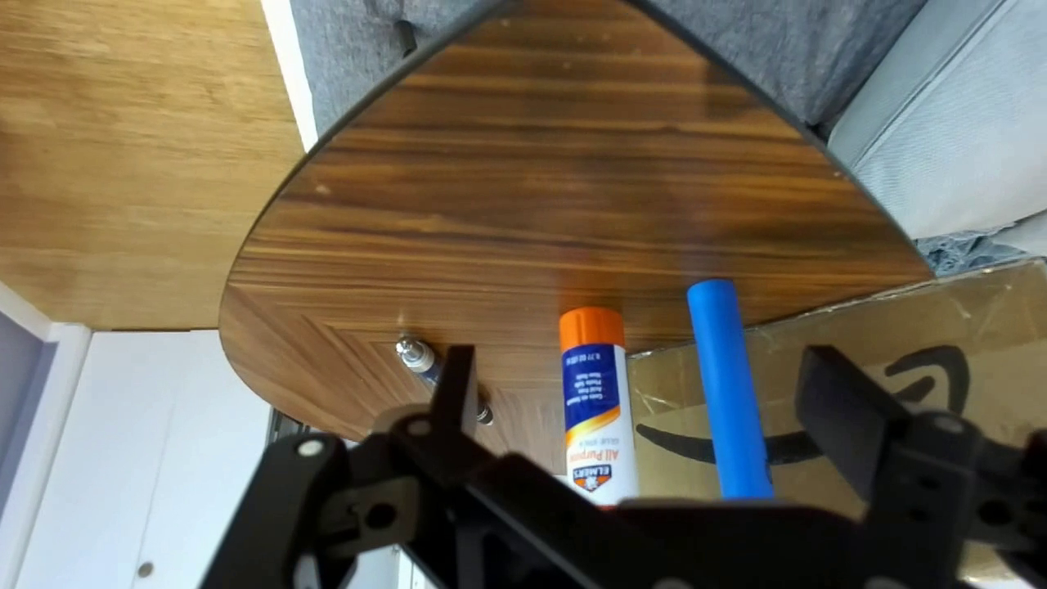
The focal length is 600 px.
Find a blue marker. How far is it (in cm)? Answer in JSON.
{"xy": [739, 448], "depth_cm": 20.8}
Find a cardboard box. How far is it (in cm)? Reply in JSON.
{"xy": [943, 338], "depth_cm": 22.2}
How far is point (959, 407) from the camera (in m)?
0.211
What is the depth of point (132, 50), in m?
1.215
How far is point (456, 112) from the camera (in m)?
0.149
